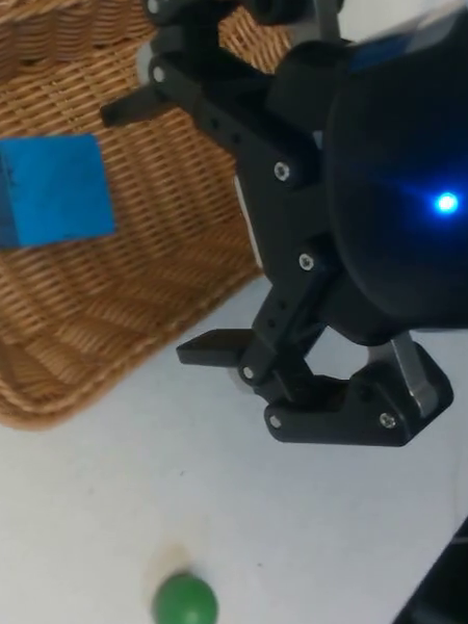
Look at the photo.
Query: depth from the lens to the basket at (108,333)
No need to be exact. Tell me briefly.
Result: Maybe 352 mm.
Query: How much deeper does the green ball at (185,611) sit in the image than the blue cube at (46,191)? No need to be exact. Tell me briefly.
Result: The green ball at (185,611) is 110 mm farther back.
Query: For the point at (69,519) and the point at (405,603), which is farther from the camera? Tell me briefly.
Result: The point at (405,603) is the more distant one.
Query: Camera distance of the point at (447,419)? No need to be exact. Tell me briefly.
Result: 654 mm from the camera.
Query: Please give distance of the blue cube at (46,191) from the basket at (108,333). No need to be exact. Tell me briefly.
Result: It comes to 88 mm.
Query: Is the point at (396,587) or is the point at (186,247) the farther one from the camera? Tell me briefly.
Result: It would be the point at (396,587).
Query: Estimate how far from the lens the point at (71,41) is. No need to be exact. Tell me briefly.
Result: 344 mm from the camera.
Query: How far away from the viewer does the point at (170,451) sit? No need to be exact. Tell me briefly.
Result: Approximately 435 mm.
